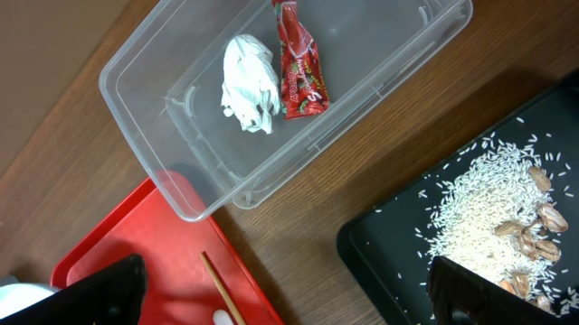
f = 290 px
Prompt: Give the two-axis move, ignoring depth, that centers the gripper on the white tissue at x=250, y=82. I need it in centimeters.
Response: Slide 4.1 cm left and 1.7 cm up.

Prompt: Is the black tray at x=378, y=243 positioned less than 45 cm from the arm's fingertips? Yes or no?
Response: yes

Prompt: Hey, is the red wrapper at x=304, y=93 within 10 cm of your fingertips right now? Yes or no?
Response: no

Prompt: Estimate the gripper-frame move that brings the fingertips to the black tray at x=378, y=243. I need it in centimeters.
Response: Move the gripper 9.5 cm right, 13.4 cm down and 17.2 cm forward.

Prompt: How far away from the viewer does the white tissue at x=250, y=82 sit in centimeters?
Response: The depth is 31.8 cm.

